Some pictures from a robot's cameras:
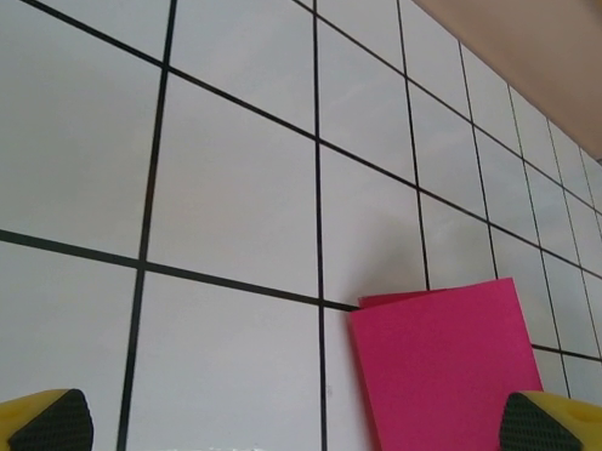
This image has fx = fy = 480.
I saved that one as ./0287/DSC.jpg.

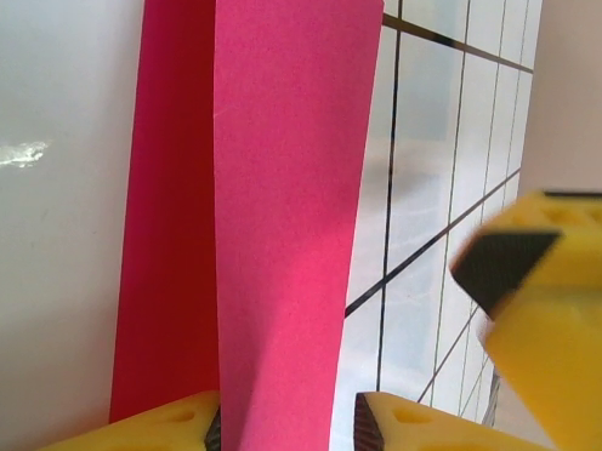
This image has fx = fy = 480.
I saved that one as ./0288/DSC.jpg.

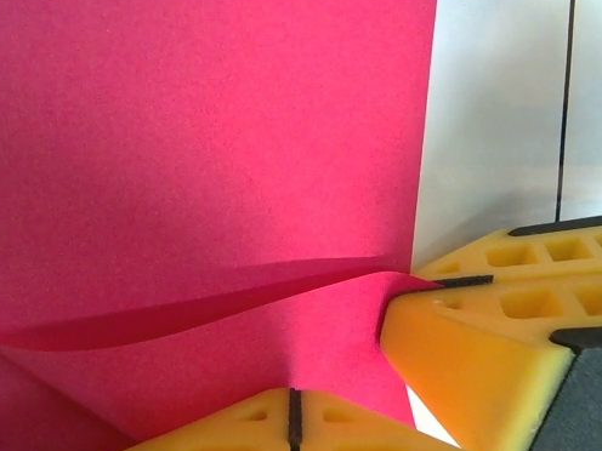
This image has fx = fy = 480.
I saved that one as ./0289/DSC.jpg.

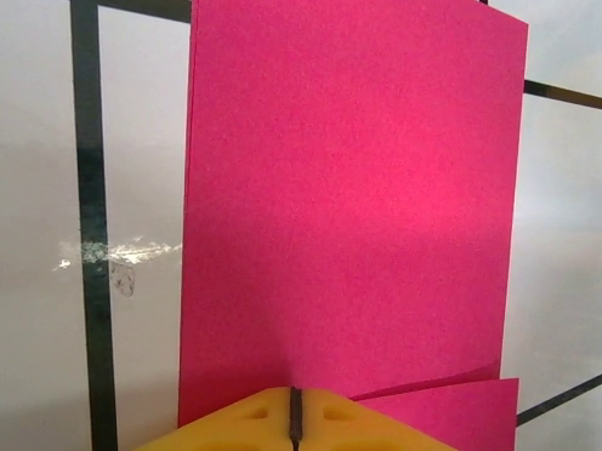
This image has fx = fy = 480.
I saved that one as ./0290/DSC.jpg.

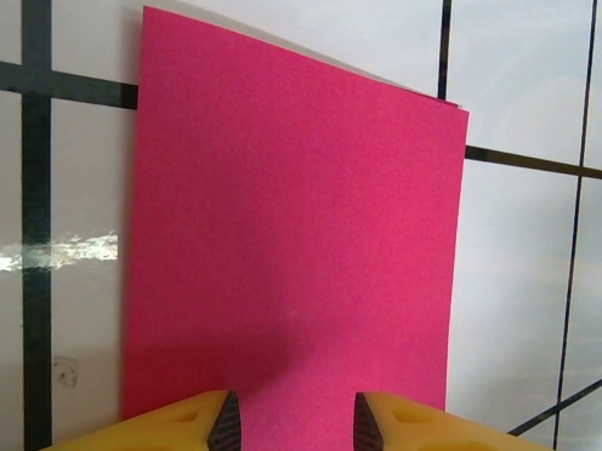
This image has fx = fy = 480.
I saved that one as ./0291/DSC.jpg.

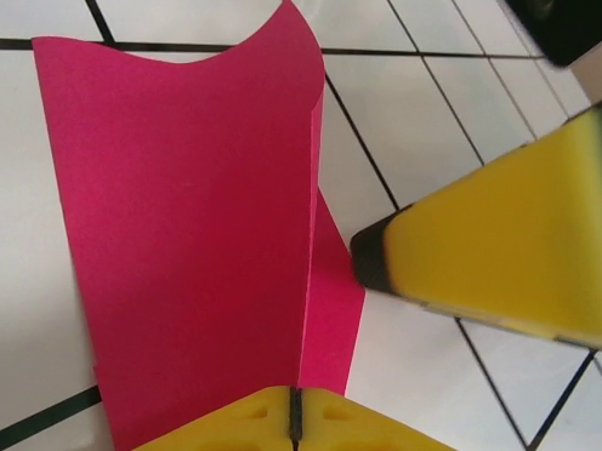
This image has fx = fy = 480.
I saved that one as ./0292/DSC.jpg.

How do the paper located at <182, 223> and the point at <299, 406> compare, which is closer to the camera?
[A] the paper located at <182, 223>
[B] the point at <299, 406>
B
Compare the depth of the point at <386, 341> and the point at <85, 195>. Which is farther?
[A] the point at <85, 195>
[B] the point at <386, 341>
B
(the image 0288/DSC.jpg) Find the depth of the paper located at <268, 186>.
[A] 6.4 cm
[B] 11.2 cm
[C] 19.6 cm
B
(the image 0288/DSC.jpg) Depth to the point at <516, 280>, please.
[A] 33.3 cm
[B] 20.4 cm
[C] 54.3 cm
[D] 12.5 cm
D
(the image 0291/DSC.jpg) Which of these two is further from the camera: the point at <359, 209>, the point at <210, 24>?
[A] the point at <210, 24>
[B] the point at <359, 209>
B
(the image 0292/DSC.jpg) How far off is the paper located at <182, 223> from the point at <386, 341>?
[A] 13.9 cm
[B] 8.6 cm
B
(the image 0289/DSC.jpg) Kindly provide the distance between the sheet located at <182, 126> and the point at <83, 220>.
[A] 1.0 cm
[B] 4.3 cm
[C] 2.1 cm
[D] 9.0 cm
C
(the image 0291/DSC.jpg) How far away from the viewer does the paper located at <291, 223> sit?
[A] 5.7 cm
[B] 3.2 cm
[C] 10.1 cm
C
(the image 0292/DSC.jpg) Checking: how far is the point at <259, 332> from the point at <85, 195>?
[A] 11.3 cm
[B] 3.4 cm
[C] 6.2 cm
C
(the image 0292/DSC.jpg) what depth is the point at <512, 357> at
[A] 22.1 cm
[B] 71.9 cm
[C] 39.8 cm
A
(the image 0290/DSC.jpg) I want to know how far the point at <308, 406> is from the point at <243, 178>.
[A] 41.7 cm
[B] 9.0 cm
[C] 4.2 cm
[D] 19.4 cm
C
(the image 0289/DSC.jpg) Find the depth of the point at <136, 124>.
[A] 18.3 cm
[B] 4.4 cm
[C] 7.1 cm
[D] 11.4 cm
C
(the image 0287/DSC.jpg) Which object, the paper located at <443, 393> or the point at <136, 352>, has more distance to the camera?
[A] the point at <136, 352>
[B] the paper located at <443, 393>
B
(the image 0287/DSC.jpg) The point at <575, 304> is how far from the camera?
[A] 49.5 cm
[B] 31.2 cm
A
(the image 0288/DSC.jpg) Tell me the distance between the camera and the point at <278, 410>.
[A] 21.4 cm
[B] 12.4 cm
B
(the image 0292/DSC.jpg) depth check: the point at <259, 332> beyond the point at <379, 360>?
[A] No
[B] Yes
A
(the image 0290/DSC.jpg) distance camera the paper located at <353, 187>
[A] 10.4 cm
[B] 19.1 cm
A
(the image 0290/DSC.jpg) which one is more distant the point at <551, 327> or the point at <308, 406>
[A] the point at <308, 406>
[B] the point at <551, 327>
B
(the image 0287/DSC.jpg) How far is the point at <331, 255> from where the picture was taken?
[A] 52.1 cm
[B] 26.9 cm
B
